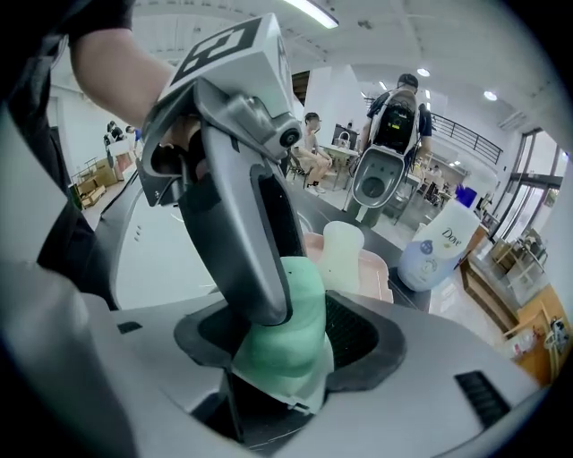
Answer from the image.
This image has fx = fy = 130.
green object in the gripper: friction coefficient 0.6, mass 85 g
(1) Say whether pixel (329, 166) sits closer to the lens than the backpack located at (398, 121) does. (yes/no)
Solution: No.
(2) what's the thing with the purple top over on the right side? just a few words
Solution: a dove bottle
(3) I need to know which is nearer the camera, pixel (354, 155) or pixel (365, 173).
Solution: pixel (365, 173)
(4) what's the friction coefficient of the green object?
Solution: the green object's friction coefficient is 0.6.
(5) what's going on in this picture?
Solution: a gripper is holding a green object over a table in a bright, open indoor space, with a couple of people in the background.
(6) From where this photo was taken, how far away is pixel (312, 105)?
Solution: That's 2.62 m.
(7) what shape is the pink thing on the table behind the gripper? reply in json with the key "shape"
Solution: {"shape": "rounded rectangle"}
